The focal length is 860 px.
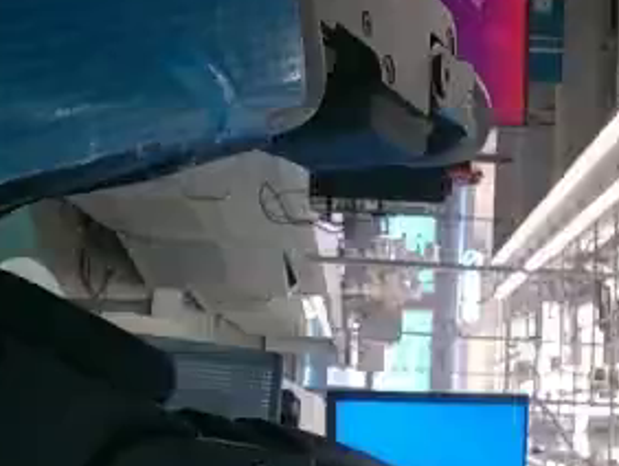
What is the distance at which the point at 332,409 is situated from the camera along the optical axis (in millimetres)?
1459

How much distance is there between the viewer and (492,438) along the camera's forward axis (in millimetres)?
1400

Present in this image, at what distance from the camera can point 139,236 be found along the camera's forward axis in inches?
130.89

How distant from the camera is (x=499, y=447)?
139.6 centimetres

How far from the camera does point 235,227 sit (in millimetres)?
2977

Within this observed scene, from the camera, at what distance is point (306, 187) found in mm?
2316

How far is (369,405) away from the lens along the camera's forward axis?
1451 mm

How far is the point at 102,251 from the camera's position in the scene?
3222mm
